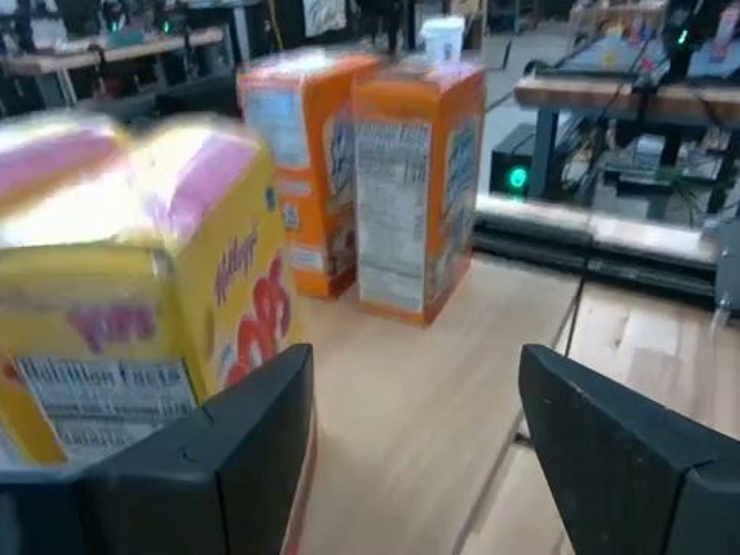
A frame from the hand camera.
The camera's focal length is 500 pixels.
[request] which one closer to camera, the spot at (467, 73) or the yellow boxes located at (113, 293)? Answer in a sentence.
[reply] That's the yellow boxes located at (113, 293).
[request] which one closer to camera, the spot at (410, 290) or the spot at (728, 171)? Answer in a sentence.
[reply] That's the spot at (410, 290).
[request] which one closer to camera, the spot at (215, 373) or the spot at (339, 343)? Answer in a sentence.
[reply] That's the spot at (215, 373).
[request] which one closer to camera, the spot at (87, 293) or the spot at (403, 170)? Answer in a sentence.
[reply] That's the spot at (87, 293).
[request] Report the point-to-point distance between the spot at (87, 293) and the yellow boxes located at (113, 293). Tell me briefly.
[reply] 0.5 centimeters
